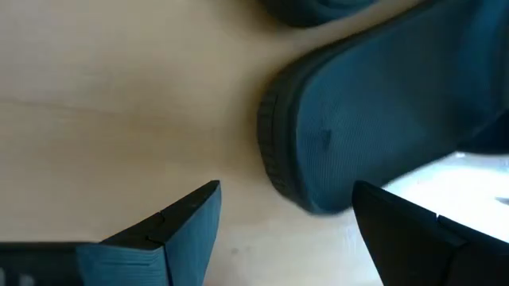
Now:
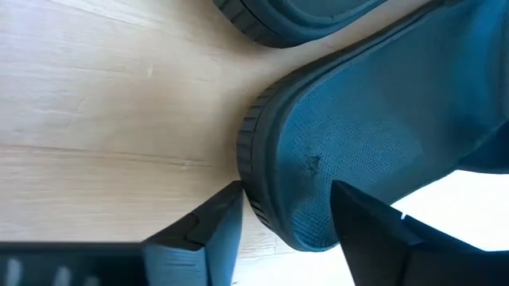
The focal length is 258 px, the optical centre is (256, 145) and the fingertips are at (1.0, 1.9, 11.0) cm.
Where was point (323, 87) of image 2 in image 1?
[334, 69]
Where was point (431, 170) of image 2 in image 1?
[432, 152]
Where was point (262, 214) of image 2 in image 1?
[279, 182]
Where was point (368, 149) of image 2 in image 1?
[375, 130]
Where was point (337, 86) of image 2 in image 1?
[346, 68]
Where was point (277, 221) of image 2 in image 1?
[294, 188]
